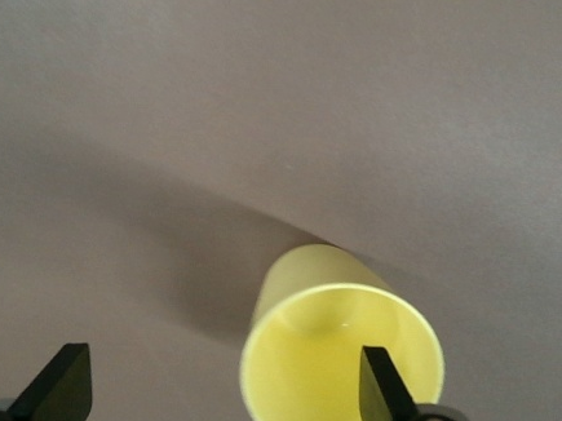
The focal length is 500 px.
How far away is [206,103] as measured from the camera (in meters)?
0.246

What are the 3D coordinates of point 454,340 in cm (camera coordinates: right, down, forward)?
(9.5, 7.1, 28.3)

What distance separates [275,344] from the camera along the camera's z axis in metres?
0.251

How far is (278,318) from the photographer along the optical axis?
0.270 m

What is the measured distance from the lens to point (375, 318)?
0.853 feet

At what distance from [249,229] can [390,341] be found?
8.8 cm

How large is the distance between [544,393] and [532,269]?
7.5cm

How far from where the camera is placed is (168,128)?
0.814 feet

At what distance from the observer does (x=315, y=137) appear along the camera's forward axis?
0.830 ft

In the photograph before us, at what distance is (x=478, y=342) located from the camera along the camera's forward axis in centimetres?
28.4

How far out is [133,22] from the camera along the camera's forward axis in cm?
23.5

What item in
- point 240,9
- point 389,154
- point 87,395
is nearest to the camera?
point 87,395

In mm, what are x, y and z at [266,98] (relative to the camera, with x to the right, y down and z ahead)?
(-7, -56, 247)

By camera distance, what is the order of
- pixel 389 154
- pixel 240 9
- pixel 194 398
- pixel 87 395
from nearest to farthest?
1. pixel 87 395
2. pixel 240 9
3. pixel 389 154
4. pixel 194 398

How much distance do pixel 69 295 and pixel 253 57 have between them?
0.159 metres

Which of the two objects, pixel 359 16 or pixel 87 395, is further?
pixel 359 16

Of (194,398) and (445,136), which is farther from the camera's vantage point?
(194,398)

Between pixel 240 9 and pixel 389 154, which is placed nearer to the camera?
pixel 240 9

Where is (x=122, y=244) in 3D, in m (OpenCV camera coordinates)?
(-0.084, 0.018, 0.260)

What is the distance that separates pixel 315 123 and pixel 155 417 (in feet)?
0.615

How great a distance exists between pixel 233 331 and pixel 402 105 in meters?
0.149

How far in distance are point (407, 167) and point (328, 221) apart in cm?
4.9

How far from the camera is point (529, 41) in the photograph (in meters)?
0.248
